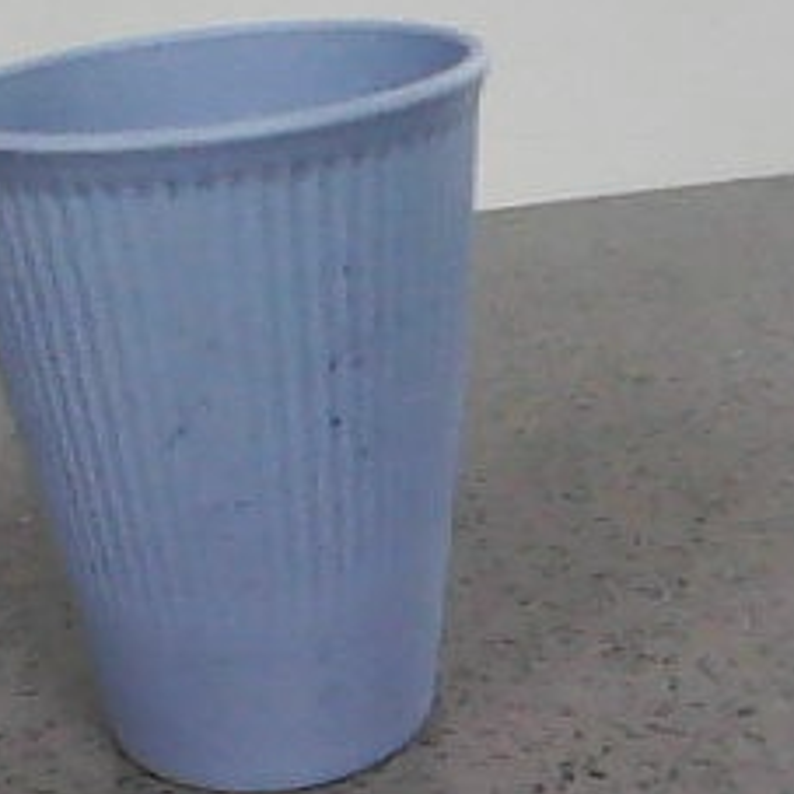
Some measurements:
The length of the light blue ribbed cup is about 12.2 cm.
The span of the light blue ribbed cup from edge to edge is 6.6 cm.
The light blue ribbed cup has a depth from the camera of 22.0 cm.
